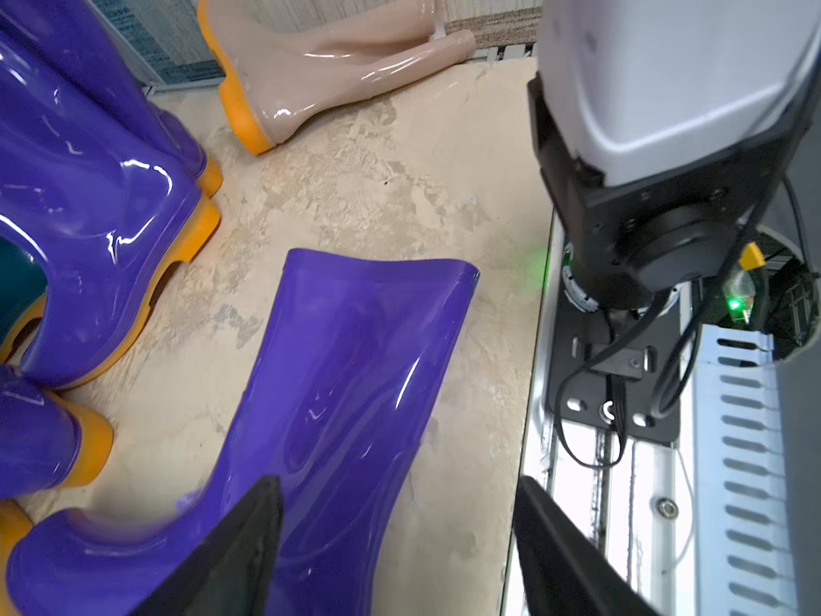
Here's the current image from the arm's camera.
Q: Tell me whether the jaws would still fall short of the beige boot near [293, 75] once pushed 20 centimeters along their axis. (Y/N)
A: Y
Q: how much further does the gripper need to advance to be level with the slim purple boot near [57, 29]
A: 27.0 centimeters
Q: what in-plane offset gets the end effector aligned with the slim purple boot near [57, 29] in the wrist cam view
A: 26.9 centimeters to the left, 14.4 centimeters up
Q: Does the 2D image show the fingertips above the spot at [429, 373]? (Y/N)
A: N
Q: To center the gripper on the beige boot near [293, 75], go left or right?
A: left
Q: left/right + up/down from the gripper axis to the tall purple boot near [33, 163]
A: 31.3 centimeters to the left, 5.2 centimeters up
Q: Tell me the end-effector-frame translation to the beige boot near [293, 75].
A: 11.6 centimeters to the left, 12.2 centimeters up, 38.5 centimeters forward
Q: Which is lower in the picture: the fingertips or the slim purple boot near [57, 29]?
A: the fingertips
